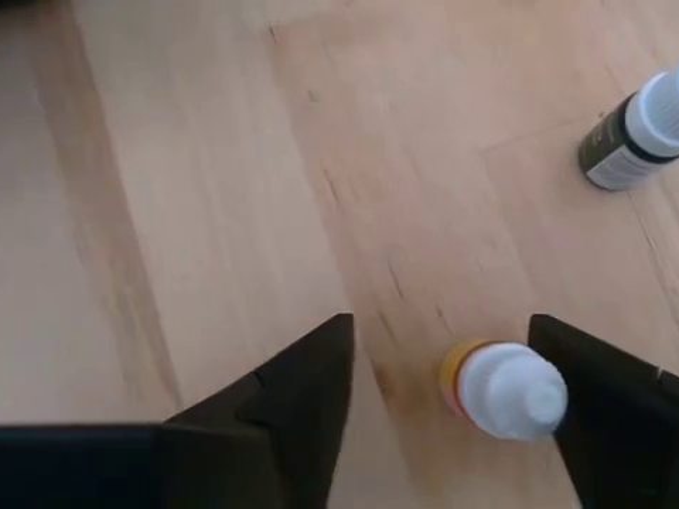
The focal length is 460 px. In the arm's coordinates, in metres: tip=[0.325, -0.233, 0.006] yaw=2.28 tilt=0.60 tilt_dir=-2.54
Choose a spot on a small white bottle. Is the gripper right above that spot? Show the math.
Small white bottle: at (668, 118)
Spot straight below the gripper: (439, 340)
Offset right in the picture ≈ 0.042 m
Offset up in the picture ≈ 0.043 m
Picture right, in the arm's axes = (cos(yaw), sin(yaw)) = (cos(2.28), sin(2.28)) = (-0.651, 0.759)
Picture up, in the arm's axes = (-sin(yaw), cos(yaw)) = (-0.759, -0.651)
Move = offset right × picture right + offset up × picture up = 0.042 × (-0.651, 0.759) + 0.043 × (-0.759, -0.651) = (-0.060, 0.004) m
Goal = tip + move = (0.325, -0.233) + (-0.060, 0.004) = (0.265, -0.229) m
Distance to move = √((-0.060)² + 0.004²) = 0.060 m
Lined up (within 0.02 m)? 0.060 ≥ 0.02, so no
